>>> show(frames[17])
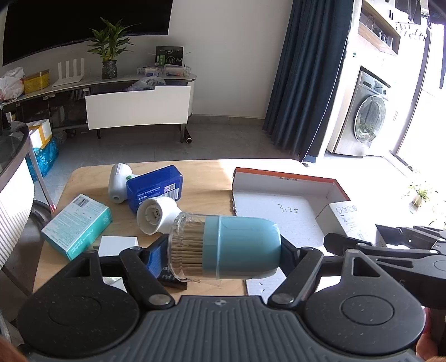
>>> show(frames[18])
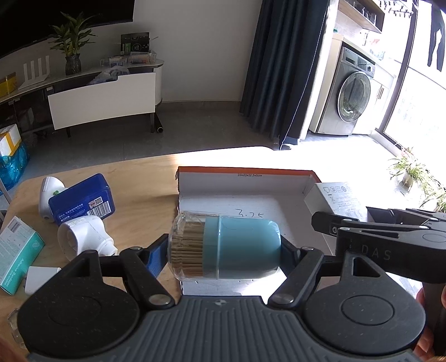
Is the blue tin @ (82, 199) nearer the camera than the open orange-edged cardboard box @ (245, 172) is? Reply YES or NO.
YES.
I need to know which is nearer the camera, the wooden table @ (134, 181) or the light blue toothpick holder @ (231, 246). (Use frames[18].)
light blue toothpick holder
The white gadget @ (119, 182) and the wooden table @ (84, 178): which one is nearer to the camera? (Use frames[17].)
white gadget
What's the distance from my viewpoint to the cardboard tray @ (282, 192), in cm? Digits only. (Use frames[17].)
41.7
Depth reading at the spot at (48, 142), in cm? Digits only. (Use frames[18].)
103.9
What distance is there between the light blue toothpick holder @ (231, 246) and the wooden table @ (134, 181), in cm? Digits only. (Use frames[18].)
27.9
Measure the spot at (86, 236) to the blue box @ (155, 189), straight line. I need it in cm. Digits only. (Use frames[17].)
12.9
